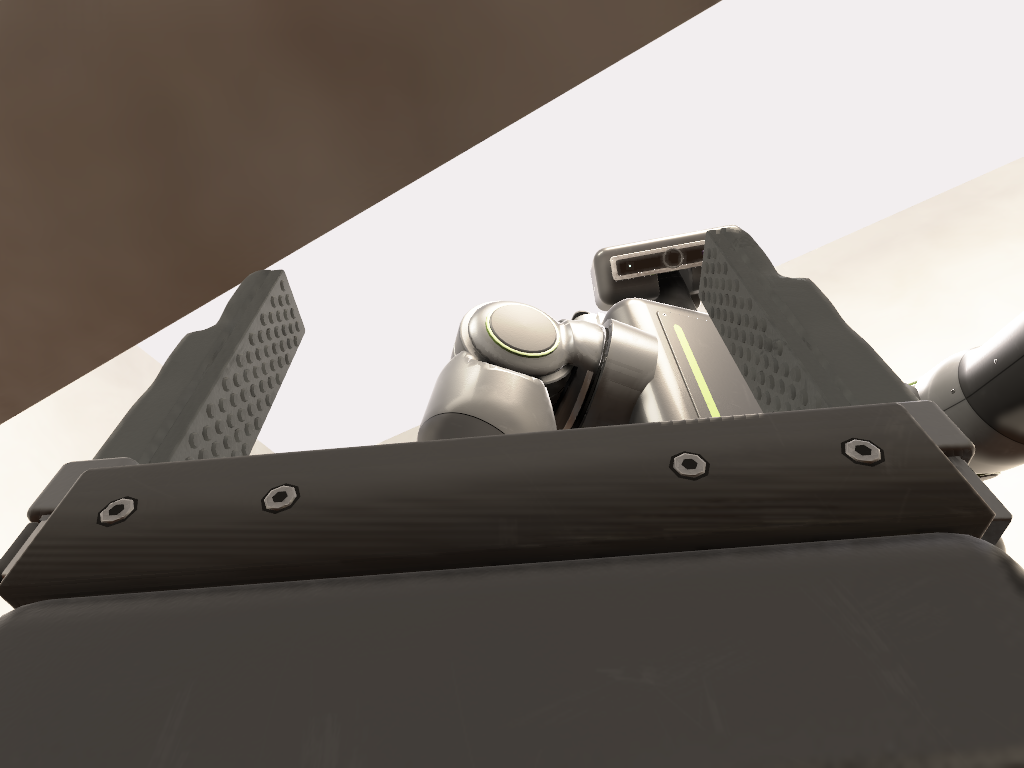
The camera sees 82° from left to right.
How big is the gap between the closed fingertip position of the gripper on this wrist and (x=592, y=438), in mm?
92

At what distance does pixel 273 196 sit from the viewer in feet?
1.351

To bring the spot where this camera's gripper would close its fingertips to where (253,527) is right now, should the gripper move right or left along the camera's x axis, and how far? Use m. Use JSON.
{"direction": "left", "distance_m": 0.026}

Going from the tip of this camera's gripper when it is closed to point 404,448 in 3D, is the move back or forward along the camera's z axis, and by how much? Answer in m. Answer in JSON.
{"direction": "back", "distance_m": 0.083}

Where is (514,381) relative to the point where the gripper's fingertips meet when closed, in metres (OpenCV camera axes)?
(0.006, 0.026, 0.269)

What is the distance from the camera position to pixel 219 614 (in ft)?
0.198

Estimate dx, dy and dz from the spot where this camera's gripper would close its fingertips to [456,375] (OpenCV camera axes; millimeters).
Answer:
(-37, 21, 282)

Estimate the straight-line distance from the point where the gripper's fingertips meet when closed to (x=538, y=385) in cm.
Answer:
28.1

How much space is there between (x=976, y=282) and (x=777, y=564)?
269.7cm

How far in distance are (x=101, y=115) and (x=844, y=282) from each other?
8.711 feet

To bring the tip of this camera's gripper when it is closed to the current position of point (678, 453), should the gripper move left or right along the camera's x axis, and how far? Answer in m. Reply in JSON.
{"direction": "right", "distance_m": 0.025}

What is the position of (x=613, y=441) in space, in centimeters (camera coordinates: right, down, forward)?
(1.3, 0.7, 7.6)

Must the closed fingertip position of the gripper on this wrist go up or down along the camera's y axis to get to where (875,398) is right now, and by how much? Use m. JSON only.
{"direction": "down", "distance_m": 0.030}

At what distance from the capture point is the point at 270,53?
0.353 metres

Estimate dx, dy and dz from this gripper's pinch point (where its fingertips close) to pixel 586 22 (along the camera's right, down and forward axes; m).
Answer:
(0.048, -0.187, 0.190)

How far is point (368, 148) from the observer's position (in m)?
0.393

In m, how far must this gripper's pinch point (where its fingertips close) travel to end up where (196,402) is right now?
0.080

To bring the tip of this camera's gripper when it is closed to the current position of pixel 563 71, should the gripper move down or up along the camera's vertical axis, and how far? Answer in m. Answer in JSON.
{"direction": "up", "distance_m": 0.167}

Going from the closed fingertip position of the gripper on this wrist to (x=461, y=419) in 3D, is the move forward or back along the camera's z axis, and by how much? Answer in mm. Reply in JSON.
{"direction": "forward", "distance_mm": 245}

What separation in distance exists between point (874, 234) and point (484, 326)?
2.668 metres
